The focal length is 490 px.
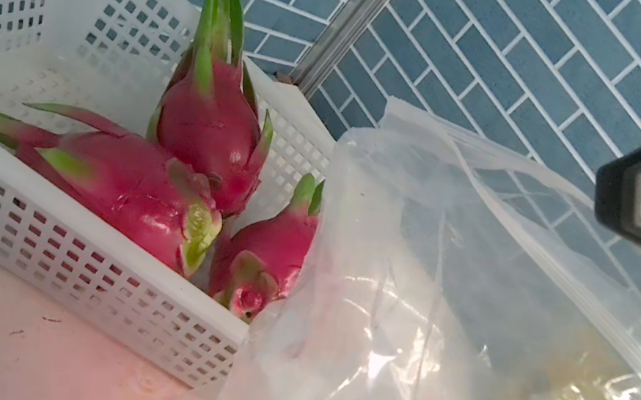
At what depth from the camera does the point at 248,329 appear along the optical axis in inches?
11.08

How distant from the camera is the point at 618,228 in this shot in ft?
0.378

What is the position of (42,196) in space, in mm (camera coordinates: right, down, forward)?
(-122, 0, 255)

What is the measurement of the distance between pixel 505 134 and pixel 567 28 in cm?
14.5

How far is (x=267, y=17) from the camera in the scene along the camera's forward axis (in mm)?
682

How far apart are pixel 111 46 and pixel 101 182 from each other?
216 millimetres

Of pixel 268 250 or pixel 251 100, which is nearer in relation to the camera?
pixel 268 250

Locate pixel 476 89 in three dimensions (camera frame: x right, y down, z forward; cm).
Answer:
(21.8, -14.2, 66.5)

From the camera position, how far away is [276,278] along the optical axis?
339mm

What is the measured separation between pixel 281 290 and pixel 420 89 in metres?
0.462

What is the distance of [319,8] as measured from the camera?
0.724m

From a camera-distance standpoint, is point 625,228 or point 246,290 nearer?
point 625,228

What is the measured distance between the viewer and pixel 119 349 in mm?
346

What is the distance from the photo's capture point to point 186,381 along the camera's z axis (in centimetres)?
34.4

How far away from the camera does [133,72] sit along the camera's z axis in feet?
1.572

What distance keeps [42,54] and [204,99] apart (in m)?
0.155

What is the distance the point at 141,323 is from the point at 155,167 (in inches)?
3.41

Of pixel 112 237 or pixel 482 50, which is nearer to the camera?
pixel 112 237

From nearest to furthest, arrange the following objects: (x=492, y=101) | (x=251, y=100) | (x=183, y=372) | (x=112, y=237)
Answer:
1. (x=112, y=237)
2. (x=183, y=372)
3. (x=251, y=100)
4. (x=492, y=101)

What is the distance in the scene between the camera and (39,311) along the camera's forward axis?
33.4 centimetres

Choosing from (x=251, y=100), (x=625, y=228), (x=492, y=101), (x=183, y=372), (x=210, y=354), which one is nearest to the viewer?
(x=625, y=228)

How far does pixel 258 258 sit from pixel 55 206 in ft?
0.411

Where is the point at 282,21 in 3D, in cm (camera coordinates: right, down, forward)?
(-4.4, -22.2, 70.4)
